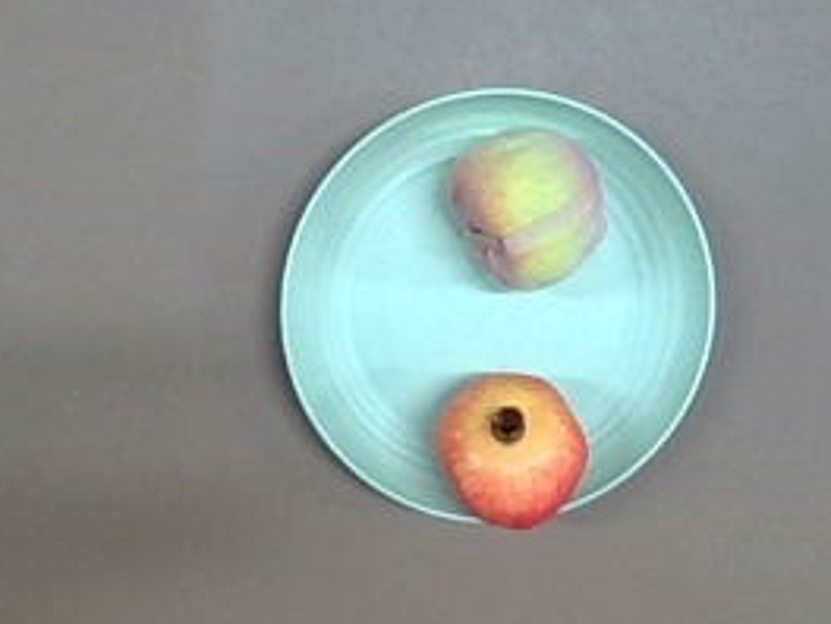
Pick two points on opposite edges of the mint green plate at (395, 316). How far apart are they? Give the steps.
True size ≈ 22.7 cm
Opposite edges: (281, 327), (712, 276)
Size in pixels = √((712 - 281)² + (327 - 276)²) = 434 px
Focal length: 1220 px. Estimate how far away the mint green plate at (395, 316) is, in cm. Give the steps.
Depth = focal length · true size / size in pixels = 1220 · 22.7 / 434 = 63.8 cm
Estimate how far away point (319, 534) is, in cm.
67.2
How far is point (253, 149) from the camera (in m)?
0.637
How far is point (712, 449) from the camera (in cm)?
66.8
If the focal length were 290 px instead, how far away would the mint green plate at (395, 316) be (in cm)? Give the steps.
Depth = focal length · true size / size in pixels = 290 · 22.7 / 434 = 15.2 cm
